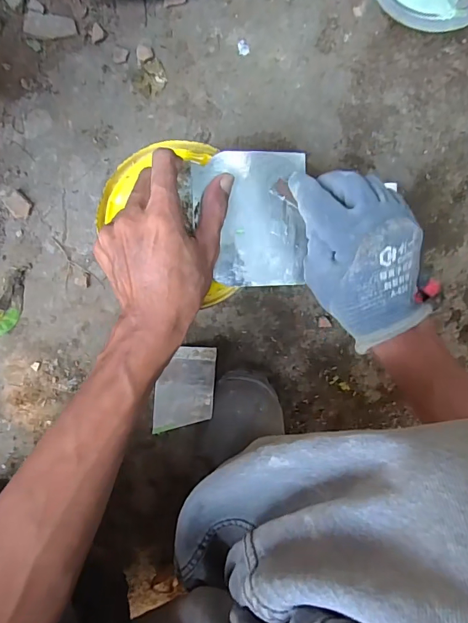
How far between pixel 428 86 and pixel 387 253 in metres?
0.35

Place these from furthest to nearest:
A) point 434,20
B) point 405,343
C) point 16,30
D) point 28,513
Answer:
1. point 16,30
2. point 434,20
3. point 405,343
4. point 28,513

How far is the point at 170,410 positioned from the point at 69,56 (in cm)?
45.8

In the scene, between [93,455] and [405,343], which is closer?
[93,455]

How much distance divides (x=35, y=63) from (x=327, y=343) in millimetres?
509

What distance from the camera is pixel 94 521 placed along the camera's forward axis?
28.2 cm

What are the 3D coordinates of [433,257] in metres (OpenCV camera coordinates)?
(0.262, -0.071, 0.546)

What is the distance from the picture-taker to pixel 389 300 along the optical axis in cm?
33.2

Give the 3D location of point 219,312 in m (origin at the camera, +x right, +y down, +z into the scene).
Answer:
(-0.019, 0.002, 0.539)

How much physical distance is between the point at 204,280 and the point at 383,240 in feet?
0.47

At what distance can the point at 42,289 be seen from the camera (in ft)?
1.74

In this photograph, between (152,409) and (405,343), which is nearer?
(405,343)

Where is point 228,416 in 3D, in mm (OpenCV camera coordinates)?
(-7, 124, 492)

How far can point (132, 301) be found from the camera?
0.33 meters

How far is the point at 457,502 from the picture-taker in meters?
0.14

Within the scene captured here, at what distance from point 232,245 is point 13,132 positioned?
1.133 feet

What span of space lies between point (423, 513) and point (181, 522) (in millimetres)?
271

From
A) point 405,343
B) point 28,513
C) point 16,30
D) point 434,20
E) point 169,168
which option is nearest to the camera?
point 28,513

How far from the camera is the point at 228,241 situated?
37.7cm

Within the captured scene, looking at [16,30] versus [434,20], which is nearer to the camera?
[434,20]

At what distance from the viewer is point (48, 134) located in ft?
1.70

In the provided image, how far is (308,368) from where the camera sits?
55.0 centimetres

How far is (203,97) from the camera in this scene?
0.52m
